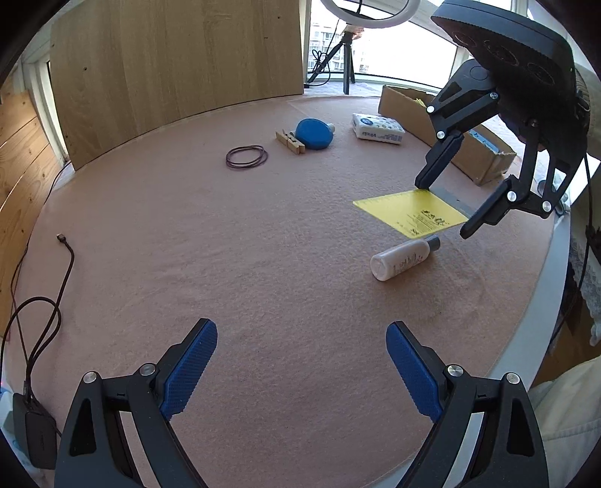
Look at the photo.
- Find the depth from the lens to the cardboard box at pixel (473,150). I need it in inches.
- The depth of the cardboard box at pixel (473,150) is 9.8 inches.
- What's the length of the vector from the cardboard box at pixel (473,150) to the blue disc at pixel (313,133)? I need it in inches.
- The vector from the cardboard box at pixel (473,150) to the blue disc at pixel (313,133) has a length of 9.6 inches.
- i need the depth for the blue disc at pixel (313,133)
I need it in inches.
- The camera sees the blue disc at pixel (313,133) at a depth of 10.6 inches.
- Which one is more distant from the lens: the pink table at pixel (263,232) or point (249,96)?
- Of the pink table at pixel (263,232) and point (249,96), the camera is farther from point (249,96).
